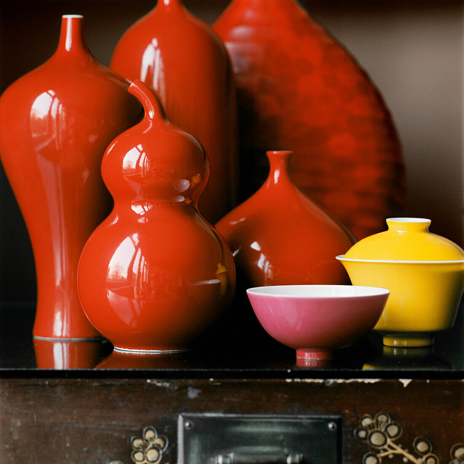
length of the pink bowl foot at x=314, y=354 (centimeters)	2.9
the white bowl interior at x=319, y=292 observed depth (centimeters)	76.6
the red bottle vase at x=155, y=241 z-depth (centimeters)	73.0
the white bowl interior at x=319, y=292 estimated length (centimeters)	11.8
